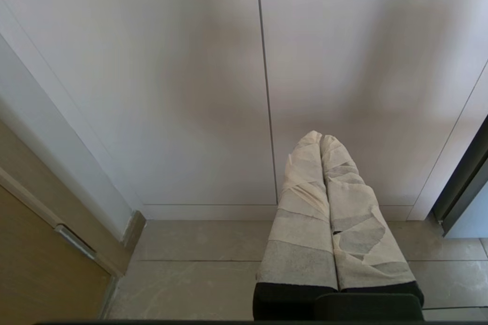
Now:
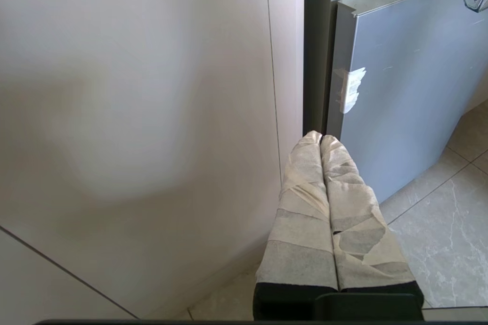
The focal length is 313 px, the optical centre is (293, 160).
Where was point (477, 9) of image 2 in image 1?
out of view
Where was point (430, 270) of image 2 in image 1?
out of view
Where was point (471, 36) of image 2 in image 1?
out of view
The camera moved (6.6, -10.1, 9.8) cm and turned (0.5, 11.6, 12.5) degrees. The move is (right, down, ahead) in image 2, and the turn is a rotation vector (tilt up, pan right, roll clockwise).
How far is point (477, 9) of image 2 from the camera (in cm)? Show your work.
Match in image 1: out of view, so can't triangulate
Depth by eye ≈ 64.0 cm
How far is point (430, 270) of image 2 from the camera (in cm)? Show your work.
Match in image 1: out of view, so can't triangulate
Depth by eye ≈ 101.2 cm
